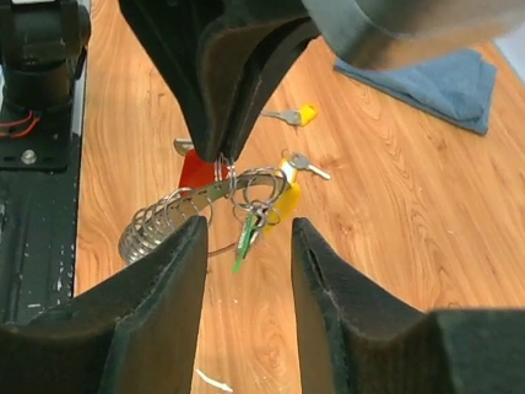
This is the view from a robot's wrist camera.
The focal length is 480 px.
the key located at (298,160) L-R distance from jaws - 4.2 cm to the right
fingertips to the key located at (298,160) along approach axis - 29.2 cm
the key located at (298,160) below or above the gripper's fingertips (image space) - above
